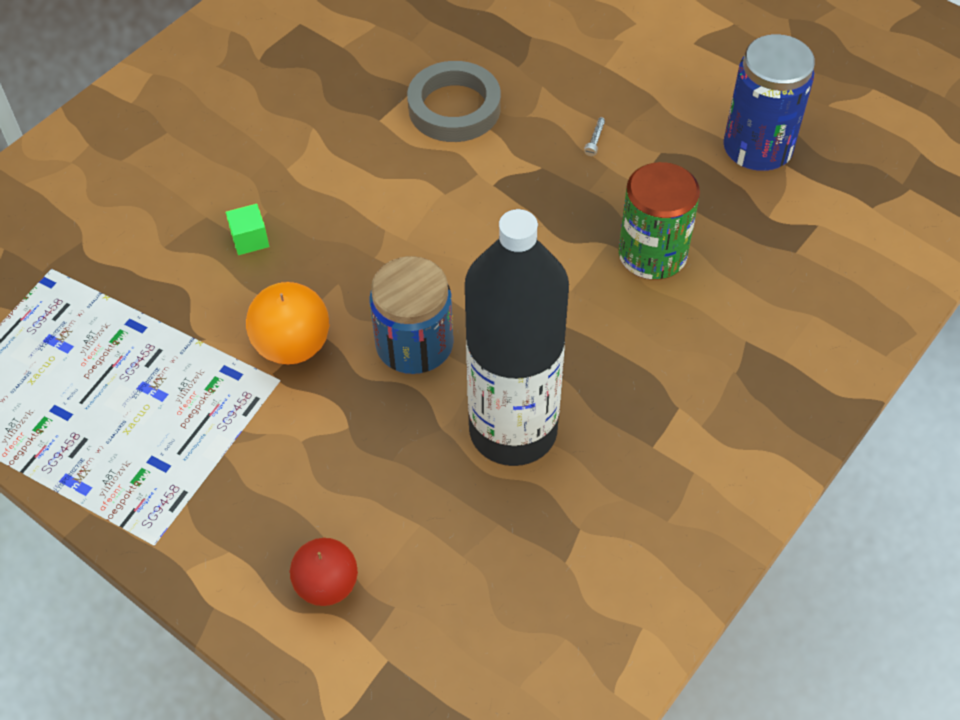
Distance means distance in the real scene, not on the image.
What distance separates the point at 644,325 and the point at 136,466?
531 millimetres

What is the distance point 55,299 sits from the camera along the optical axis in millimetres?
1372

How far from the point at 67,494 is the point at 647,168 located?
658mm

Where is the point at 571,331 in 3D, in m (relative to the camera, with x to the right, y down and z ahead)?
(0.095, -0.030, 1.343)

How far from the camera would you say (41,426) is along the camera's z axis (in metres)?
1.28

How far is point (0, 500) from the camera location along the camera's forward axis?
6.904ft

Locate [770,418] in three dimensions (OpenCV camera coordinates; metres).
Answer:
(0.288, 0.058, 1.283)

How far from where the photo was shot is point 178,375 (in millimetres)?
1317

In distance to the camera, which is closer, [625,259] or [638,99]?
[625,259]

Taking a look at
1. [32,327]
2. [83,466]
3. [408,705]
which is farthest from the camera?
[32,327]

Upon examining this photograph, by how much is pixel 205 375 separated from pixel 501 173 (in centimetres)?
40.7

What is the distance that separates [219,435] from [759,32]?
32.64 inches

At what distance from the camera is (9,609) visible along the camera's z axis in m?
2.00

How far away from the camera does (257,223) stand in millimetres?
1383

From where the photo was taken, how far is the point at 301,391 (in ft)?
4.28

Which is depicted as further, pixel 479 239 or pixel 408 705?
pixel 479 239

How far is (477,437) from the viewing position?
1.25m
